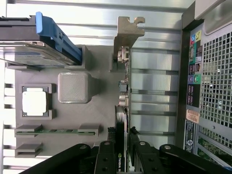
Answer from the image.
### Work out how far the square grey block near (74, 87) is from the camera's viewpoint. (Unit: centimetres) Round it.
13

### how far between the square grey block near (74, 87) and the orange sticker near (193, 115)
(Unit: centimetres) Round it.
20

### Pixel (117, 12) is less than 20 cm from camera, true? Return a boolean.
False

